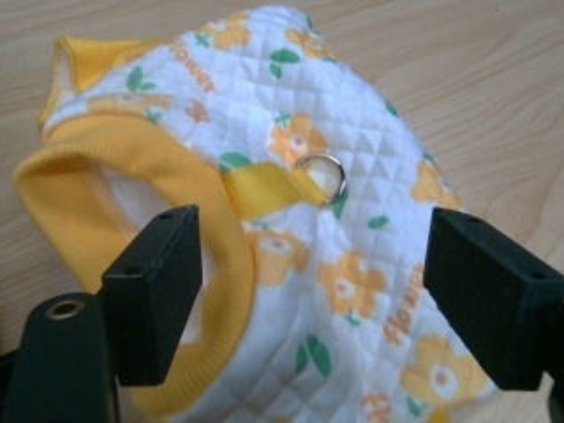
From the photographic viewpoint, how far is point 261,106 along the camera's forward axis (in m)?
0.181

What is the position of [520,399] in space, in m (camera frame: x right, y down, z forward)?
(0.093, 0.074, 0.150)

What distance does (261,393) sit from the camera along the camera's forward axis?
11.0cm

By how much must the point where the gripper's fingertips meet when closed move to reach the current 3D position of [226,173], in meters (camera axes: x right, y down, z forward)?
(-0.028, -0.021, 0.024)

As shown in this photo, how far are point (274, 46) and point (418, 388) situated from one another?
15.2cm

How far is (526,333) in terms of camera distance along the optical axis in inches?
2.61

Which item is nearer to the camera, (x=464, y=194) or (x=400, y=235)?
(x=400, y=235)

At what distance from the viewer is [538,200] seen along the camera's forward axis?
0.194m

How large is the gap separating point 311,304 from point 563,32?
0.271 meters

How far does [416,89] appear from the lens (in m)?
0.223

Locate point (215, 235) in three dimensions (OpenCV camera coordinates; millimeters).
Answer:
(-22, 8, 128)

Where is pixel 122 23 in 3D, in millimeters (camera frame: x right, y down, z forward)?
(-95, -112, 225)

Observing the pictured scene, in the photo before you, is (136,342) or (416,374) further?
(416,374)

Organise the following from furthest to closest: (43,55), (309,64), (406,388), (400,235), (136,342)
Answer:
1. (43,55)
2. (309,64)
3. (400,235)
4. (406,388)
5. (136,342)

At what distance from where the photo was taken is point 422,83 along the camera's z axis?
0.225 m

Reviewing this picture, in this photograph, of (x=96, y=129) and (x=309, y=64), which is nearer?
(x=96, y=129)

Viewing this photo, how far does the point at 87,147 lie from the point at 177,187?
34mm

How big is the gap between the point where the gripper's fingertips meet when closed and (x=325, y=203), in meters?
0.054

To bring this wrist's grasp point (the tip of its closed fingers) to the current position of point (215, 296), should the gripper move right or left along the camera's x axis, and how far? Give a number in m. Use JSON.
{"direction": "left", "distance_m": 0.029}

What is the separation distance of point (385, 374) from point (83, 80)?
0.187 metres

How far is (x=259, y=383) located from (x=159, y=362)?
4.9 centimetres

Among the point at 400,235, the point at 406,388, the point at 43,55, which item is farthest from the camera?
the point at 43,55

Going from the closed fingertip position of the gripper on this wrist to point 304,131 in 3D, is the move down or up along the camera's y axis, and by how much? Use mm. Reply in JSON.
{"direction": "up", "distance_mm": 45}

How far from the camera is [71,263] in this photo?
13.8 cm

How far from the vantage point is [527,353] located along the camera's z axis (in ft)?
0.220

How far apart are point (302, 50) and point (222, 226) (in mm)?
96

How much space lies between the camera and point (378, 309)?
0.144 meters
